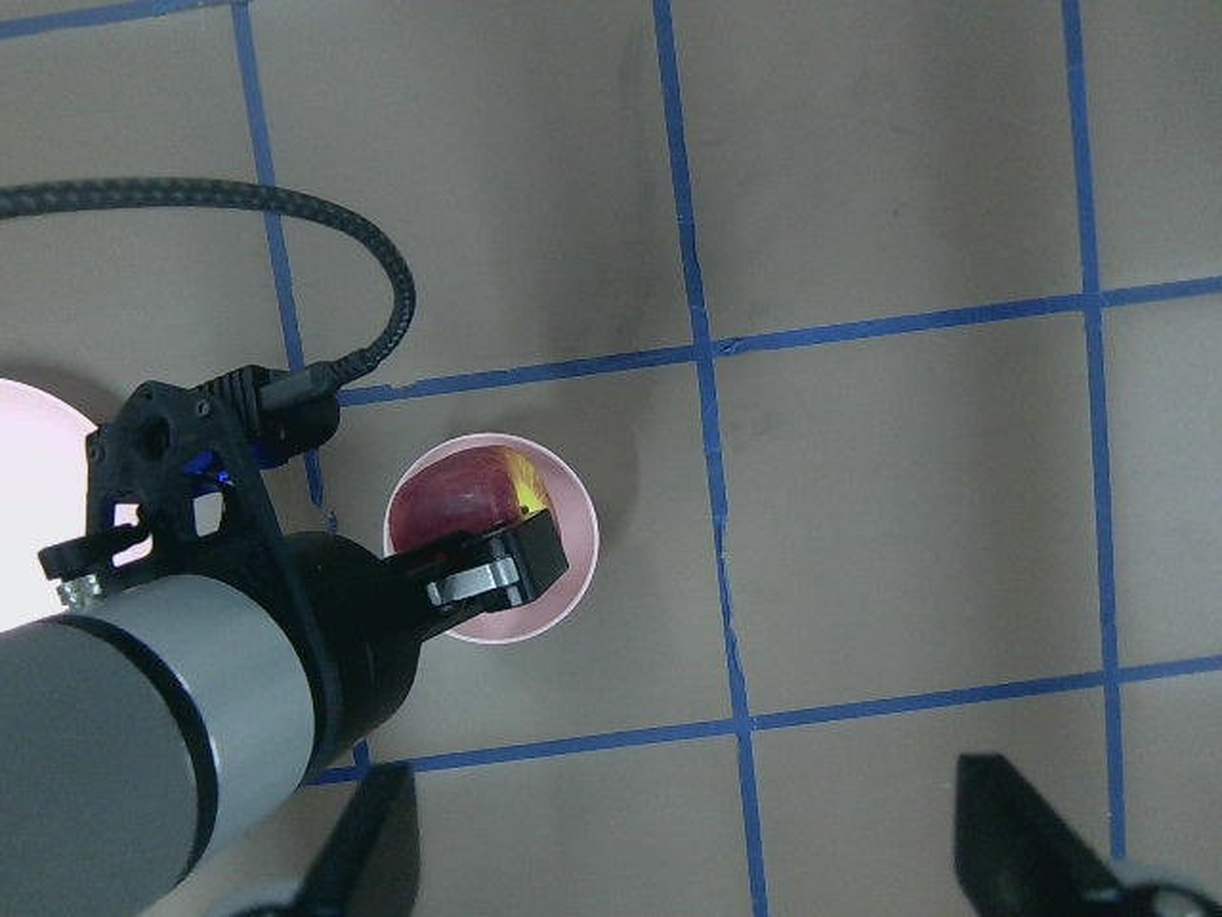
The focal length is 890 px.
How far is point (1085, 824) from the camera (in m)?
0.573
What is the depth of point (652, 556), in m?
0.547
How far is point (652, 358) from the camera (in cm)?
53.0
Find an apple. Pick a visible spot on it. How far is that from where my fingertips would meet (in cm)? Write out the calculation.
Where the fingertips would meet: pixel (680, 780), depth ≈ 16.0 cm
Apple: pixel (482, 488), depth ≈ 47.2 cm
Ahead = object depth - fingertip depth = 47.2 - 16.0 = 31.2 cm
Right of the fingertips ≈ -8.2 cm
Down from the fingertips ≈ -4.4 cm
Total distance = √(ahead² + right² + down²) = √(31.2² + (-8.2)² + (-4.4)²) = 32.6 cm
